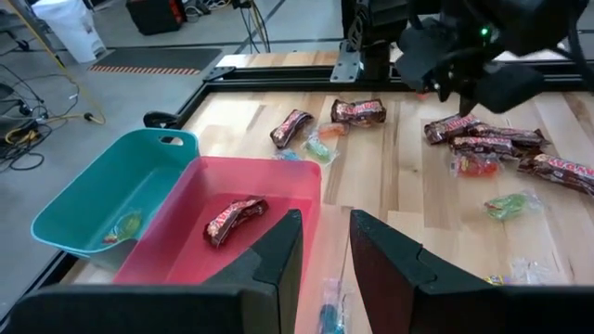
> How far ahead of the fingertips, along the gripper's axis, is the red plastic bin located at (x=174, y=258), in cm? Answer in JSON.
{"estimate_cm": 22.4}
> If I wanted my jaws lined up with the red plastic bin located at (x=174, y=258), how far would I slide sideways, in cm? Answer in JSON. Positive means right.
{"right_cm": -17.1}
